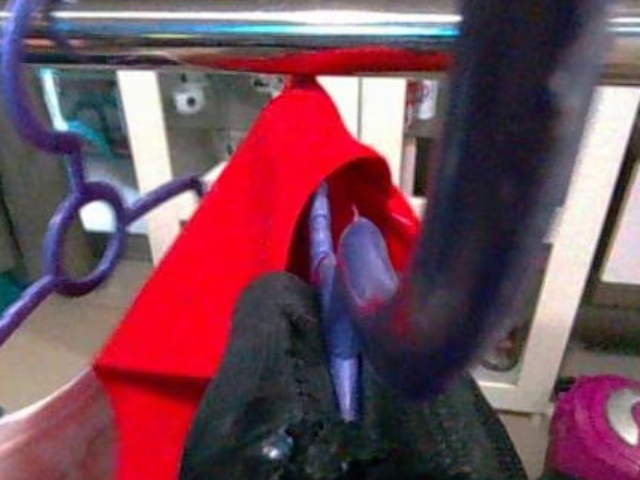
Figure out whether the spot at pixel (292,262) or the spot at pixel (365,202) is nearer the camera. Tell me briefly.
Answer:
Closer: the spot at pixel (292,262)
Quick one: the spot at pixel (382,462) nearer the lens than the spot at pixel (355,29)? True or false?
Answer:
true
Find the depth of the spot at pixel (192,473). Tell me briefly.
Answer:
Around 6.0 centimeters.
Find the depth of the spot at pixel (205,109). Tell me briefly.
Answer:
That's 90.9 centimeters.
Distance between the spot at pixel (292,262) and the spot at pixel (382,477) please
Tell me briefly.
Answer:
Approximately 5.9 centimeters.
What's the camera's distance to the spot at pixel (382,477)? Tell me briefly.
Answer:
The camera is 6.2 centimeters from the spot at pixel (382,477).
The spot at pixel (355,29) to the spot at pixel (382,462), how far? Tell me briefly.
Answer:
It's about 9.8 centimeters.
